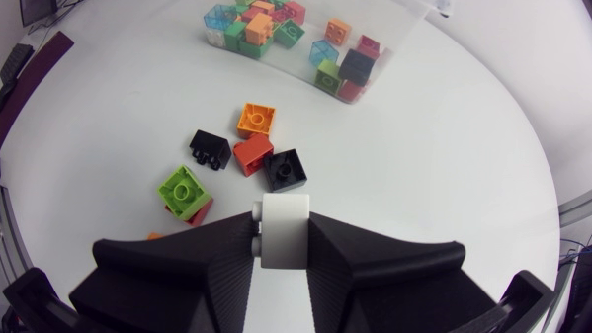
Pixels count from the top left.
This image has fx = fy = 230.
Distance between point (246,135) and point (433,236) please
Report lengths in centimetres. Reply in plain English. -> The 3D distance between point (246,135) and point (433,236) comes to 24 cm.
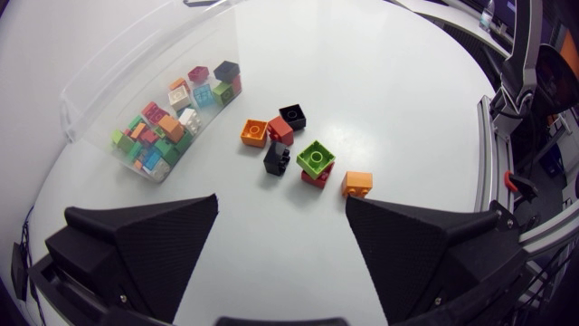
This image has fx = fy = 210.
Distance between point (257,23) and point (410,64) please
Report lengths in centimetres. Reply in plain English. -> The 3D distance between point (257,23) and point (410,64) comes to 44 cm.
